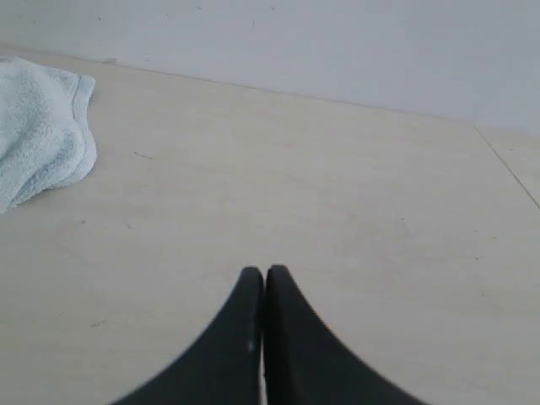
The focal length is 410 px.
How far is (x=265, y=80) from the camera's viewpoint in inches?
26.30

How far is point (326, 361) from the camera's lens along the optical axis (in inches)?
2.82

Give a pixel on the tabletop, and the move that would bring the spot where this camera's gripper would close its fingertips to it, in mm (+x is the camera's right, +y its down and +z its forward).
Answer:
(506, 164), offset (340, -61, 477)

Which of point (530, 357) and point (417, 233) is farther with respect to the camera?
point (417, 233)

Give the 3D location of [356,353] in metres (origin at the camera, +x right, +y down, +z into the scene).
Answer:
(0.064, 0.122, 0.303)

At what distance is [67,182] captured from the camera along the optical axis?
0.398m

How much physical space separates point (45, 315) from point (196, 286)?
0.341 ft

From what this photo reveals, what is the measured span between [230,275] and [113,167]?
0.595 feet

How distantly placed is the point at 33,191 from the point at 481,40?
0.623 m

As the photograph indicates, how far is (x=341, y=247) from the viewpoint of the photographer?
0.391 metres

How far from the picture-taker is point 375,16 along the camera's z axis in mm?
605

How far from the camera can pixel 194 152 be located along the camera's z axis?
1.578 feet

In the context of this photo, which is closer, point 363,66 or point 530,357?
point 530,357

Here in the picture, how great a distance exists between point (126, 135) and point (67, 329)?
10.12 inches

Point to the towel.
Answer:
(38, 127)

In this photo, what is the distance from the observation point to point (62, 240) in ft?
1.118

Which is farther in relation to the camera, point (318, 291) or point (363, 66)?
point (363, 66)

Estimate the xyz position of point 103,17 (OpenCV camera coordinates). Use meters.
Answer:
(-0.239, -0.244, 0.611)

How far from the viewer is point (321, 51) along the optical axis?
0.638m
